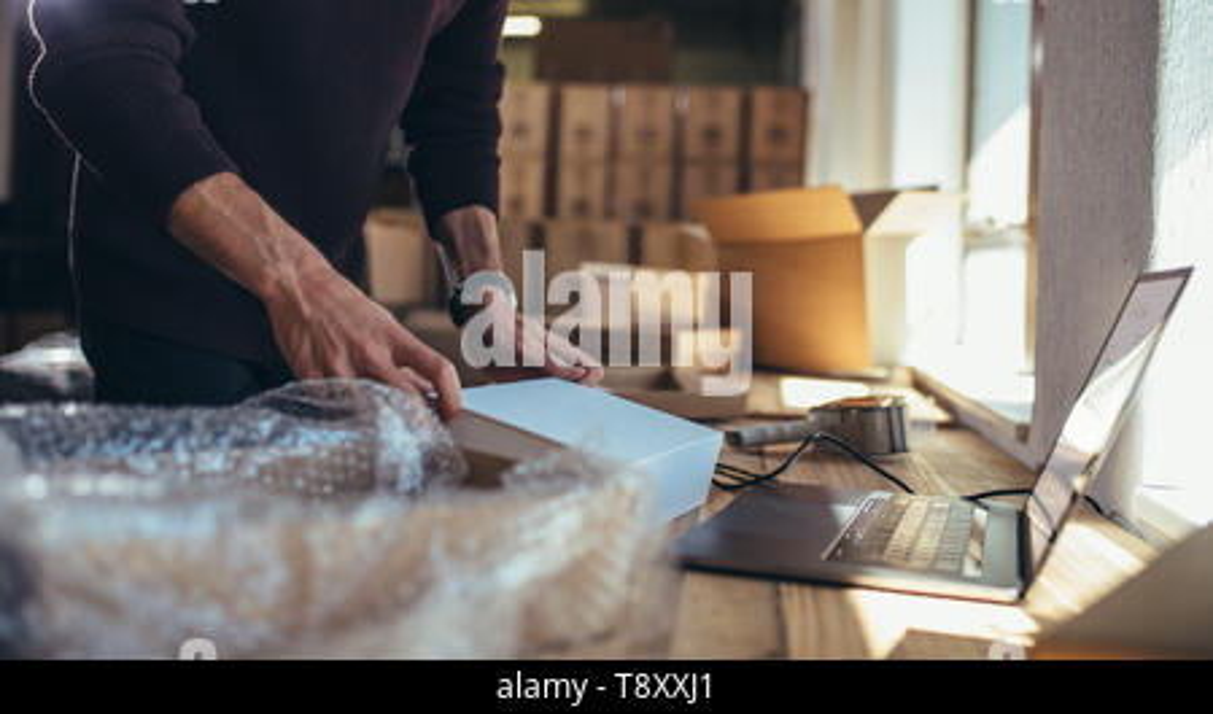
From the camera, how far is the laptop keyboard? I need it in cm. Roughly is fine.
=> 93
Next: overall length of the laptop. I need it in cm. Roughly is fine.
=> 42
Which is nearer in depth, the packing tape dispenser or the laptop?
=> laptop
